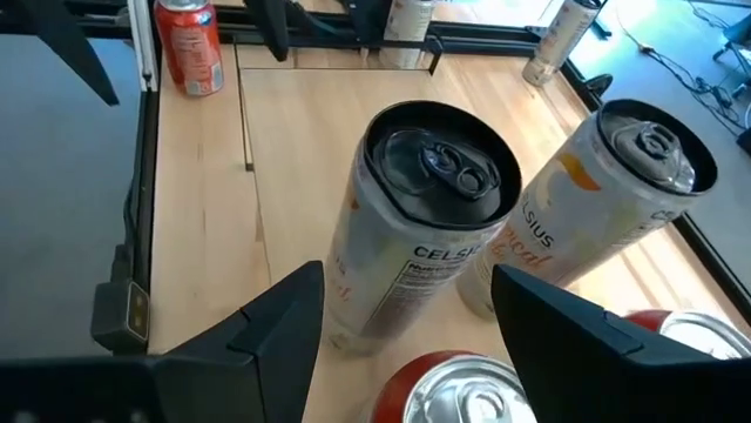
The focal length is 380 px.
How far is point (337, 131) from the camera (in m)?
0.338
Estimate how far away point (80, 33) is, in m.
0.134
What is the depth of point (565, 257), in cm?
19.1
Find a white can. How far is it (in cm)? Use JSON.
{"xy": [629, 172], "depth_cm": 14.9}
